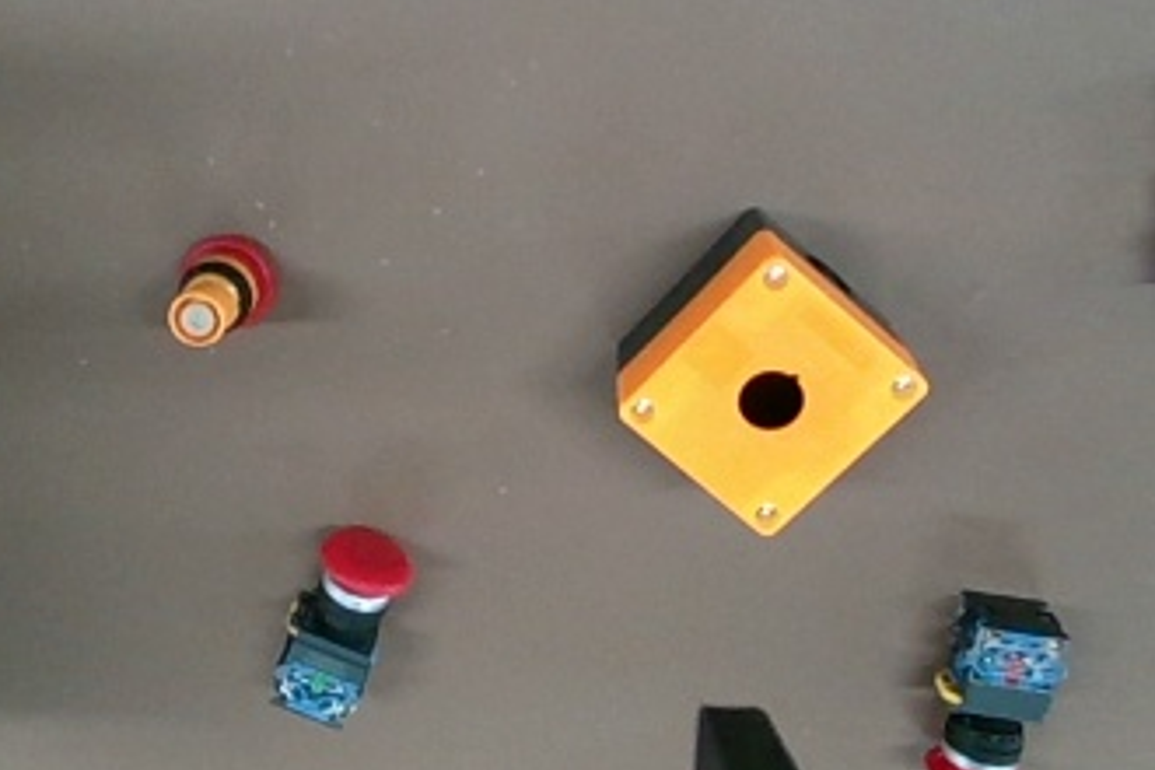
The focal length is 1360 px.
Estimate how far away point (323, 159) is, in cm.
51.5
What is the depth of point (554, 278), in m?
0.52
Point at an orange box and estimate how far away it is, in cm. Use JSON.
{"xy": [761, 376], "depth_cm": 46.6}
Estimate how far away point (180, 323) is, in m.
0.49
